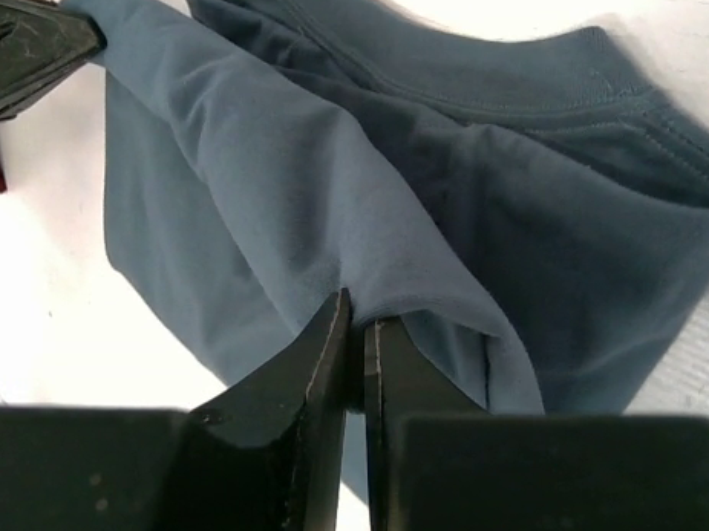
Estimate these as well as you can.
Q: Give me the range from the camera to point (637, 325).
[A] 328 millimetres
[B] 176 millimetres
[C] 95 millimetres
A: [B] 176 millimetres
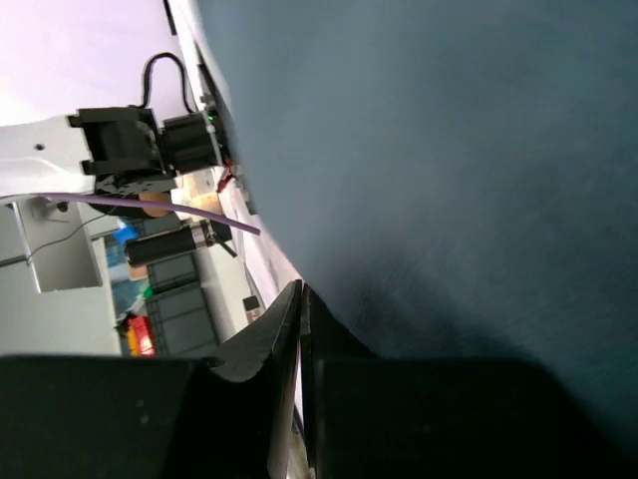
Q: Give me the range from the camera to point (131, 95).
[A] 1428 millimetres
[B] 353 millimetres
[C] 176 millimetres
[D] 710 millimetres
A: [D] 710 millimetres
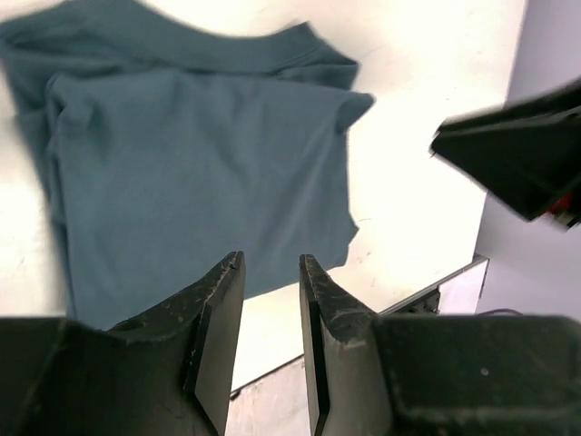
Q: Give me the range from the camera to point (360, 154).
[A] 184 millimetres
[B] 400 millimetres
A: [B] 400 millimetres
